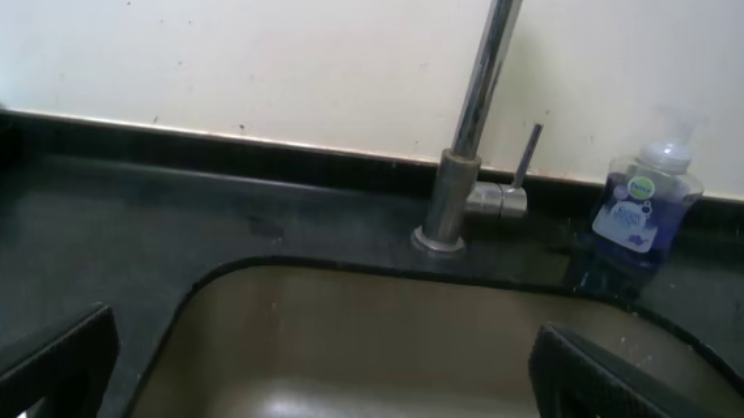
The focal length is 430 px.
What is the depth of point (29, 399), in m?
0.069
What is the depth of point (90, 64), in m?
0.475
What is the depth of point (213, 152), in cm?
49.8
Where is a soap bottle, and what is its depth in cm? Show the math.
Pixel: (653, 191)
Edge pixels: (626, 262), (669, 141)
Apparent span = √((669 − 626)² + (262 − 141)²) = 128 px
Physical span ≈ 12.8 cm
Distance = focal length × physical span ÷ apparent span = 430 × 12.8 ÷ 128 = 43.0 cm
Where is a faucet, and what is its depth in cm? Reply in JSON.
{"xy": [463, 195], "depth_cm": 40.0}
